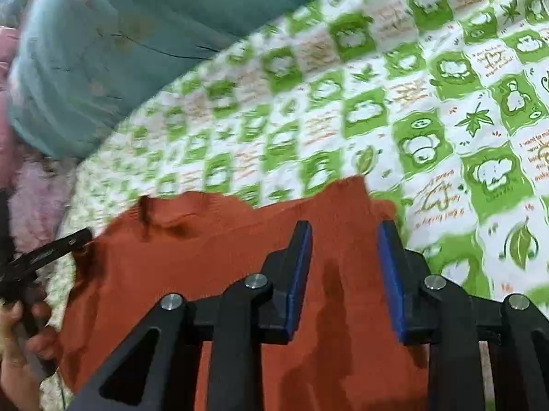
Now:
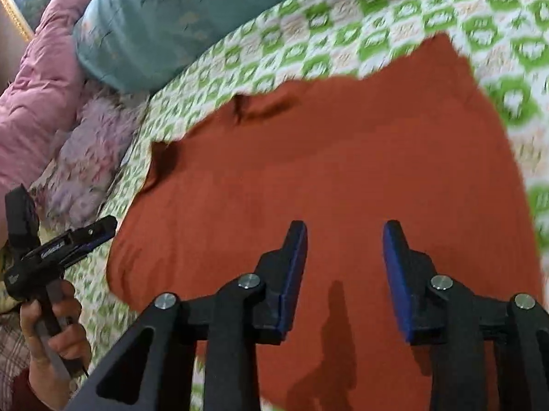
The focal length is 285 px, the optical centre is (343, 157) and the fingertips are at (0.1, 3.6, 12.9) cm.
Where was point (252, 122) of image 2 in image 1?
[160, 234]
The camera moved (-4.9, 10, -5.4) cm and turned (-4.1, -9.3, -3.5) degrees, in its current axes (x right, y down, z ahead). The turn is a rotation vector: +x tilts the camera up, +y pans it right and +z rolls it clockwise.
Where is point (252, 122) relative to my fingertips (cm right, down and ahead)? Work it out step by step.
Match in image 1: (160, 234)
Lens distortion: too large to triangulate
Depth ≈ 33.5 cm
Right of the camera ≈ -11.2 cm
Down from the camera ≈ -4.3 cm
Offset = (right, down, depth) - fingertips = (-11.2, -4.3, 33.5) - (0.1, 3.6, 12.9) = (-11.3, -7.9, 20.6) cm
Would closing now pinch that exact spot? no
